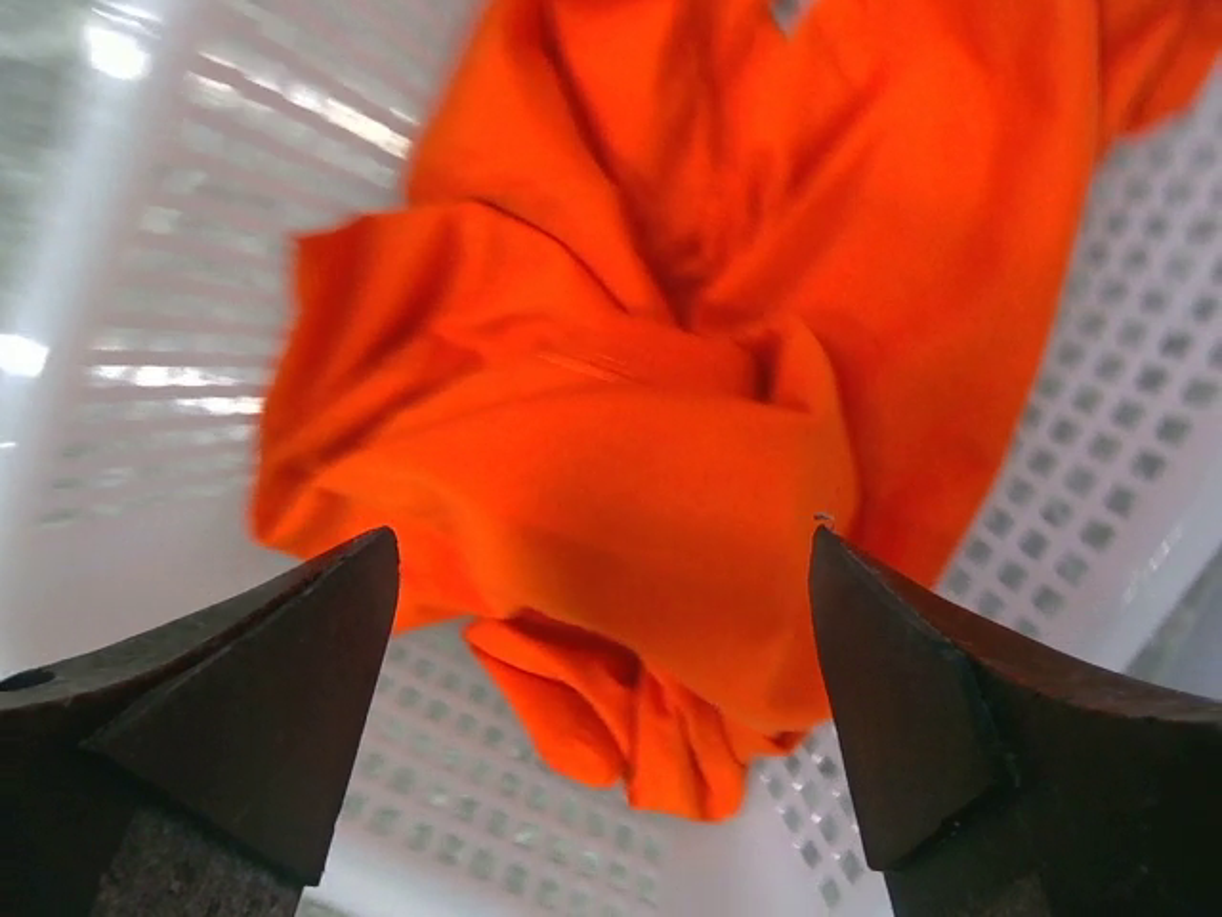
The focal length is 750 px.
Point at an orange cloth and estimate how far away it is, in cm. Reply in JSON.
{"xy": [715, 277], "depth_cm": 23.9}
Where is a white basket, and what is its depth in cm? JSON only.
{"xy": [231, 125], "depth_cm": 24.5}
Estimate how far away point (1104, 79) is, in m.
0.200
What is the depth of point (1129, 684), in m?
0.077
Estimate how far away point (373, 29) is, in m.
0.246
